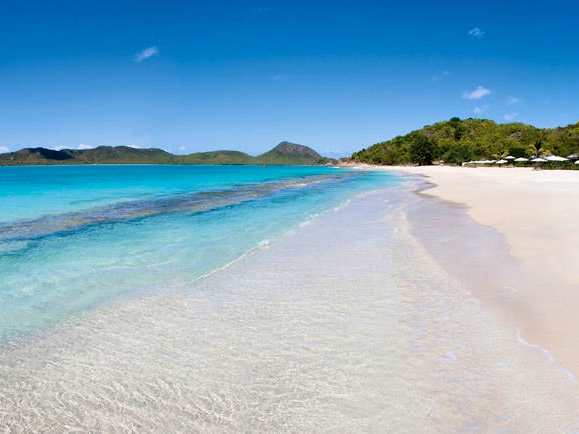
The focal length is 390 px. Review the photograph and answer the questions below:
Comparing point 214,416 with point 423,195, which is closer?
point 214,416

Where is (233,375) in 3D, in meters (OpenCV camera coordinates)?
(-0.58, 1.66, 4.14)

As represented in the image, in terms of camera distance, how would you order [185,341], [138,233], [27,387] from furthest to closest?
[138,233]
[185,341]
[27,387]

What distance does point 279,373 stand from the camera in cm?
413

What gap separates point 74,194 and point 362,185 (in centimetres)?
2730

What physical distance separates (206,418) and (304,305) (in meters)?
2.81

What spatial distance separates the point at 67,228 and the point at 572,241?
1649cm

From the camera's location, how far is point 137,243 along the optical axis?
1170 centimetres

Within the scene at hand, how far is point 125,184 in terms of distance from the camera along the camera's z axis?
53.7 meters

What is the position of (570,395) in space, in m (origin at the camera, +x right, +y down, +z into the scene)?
(2.51, 1.60, 3.31)

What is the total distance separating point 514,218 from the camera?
13579 millimetres

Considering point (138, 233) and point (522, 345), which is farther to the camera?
point (138, 233)

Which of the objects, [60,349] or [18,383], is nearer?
[18,383]

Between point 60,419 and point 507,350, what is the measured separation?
4536 millimetres

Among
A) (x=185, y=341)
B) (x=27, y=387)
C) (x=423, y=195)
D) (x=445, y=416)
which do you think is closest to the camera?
(x=445, y=416)

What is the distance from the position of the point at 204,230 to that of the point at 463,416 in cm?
1144

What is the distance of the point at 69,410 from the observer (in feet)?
12.2

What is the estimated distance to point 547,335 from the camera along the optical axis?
4.51 metres

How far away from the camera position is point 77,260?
9.78 m

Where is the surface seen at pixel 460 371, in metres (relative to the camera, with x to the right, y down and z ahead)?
(1.78, 1.61, 3.93)

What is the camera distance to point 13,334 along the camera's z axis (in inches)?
220

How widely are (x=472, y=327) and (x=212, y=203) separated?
20.8 m

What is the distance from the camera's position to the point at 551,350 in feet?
13.6
